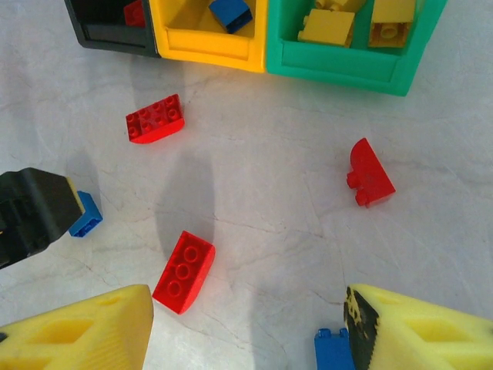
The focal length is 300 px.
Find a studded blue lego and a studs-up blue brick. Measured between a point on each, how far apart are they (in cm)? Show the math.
Studded blue lego: at (91, 217), depth ≈ 31.1 cm
Studs-up blue brick: at (232, 13), depth ≈ 31.5 cm
Difference in the image plane ≈ 25.8 cm
Depth difference = 31.5 − 31.1 = 0.4 cm
Total distance = √(difference in the image plane² + depth difference²) = √(25.8² + 0.4²) = 25.8 cm
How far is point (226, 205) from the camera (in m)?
0.287
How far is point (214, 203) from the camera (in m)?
0.291
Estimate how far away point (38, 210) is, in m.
0.224
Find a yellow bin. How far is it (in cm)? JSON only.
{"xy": [189, 34], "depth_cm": 29.1}
